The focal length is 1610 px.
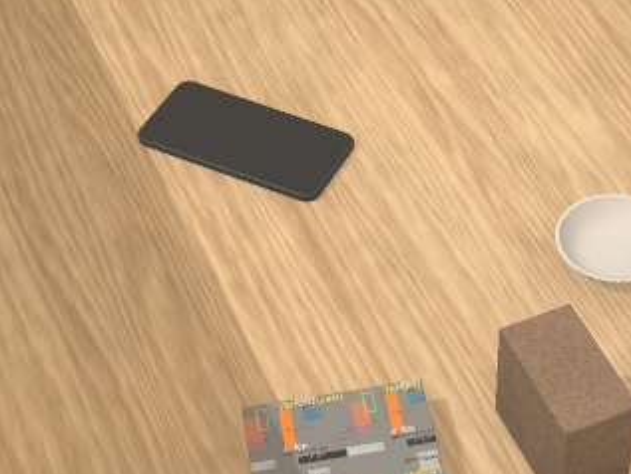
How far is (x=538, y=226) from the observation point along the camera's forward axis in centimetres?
121.3

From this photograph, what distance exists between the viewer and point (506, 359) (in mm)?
1039

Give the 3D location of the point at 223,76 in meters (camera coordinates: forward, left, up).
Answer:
(1.346, 0.075, 0.131)

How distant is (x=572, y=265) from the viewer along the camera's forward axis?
116.1 centimetres

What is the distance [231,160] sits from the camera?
4.155 feet

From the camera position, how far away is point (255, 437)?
1.062 meters

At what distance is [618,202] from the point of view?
1206 mm

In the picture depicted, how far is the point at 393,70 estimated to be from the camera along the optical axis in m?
1.341

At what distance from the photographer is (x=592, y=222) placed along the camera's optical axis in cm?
120.5

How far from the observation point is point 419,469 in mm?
1037
